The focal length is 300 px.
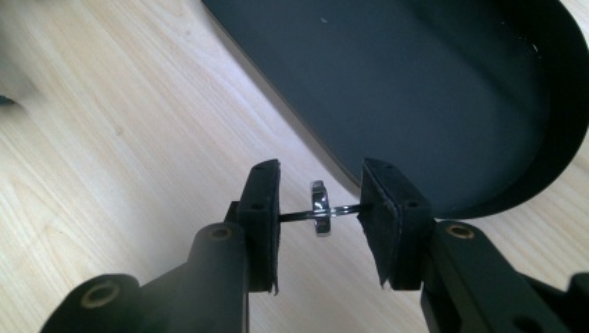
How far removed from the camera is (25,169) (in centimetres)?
21.3

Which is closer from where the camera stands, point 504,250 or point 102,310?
point 102,310

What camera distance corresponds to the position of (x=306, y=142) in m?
0.202

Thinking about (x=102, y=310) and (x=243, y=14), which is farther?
(x=243, y=14)

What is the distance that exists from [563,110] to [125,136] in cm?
28.8

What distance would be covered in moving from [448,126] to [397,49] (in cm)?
6.3

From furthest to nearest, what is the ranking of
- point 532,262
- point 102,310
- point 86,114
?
1. point 86,114
2. point 532,262
3. point 102,310

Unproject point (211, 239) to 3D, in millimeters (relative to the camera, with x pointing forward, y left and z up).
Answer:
(70, 19, -17)

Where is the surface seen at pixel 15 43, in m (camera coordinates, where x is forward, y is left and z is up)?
(0.221, 0.205, 0.090)

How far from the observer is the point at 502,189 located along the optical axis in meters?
0.194

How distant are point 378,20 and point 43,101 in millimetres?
246

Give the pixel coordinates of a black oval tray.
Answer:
(418, 83)

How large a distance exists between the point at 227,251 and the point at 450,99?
0.191 metres

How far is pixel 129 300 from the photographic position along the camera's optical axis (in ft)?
0.182

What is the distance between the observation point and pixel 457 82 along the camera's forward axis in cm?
20.2

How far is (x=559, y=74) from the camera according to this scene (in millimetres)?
190

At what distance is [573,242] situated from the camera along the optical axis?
0.189 metres

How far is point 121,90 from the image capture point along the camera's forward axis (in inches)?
8.39
